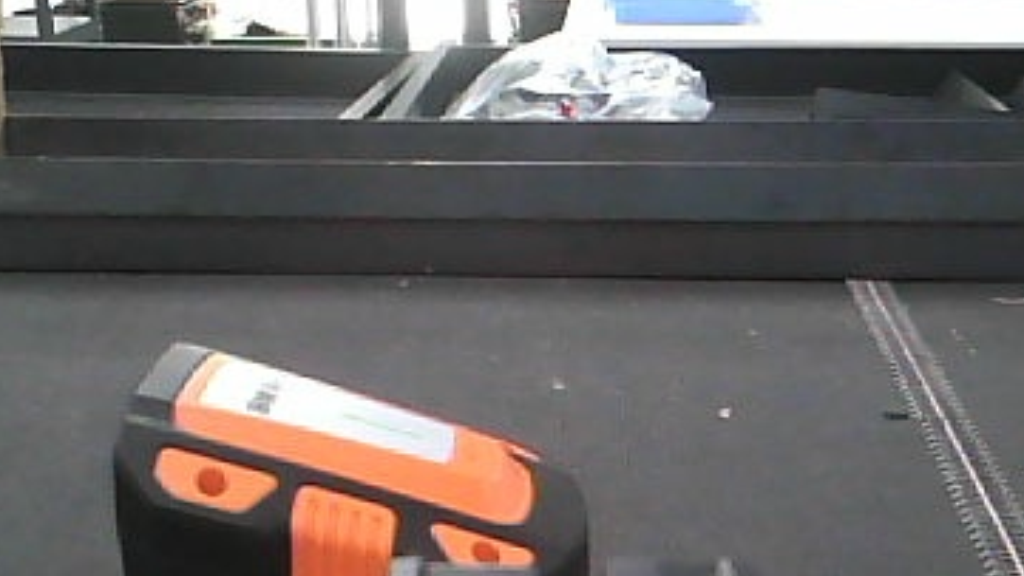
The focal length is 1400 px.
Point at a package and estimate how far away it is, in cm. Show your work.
Location: (560, 75)
Endpoints: (477, 78), (702, 78)
Span in pixels = 702 - 477 = 225 px
True span ~ 27.3 cm
Distance = focal length * true span / span in pixels = 1400 * 27.3 / 225 = 169.9 cm
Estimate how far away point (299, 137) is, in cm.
118.5
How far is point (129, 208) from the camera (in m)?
0.936
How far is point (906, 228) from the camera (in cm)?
92.3
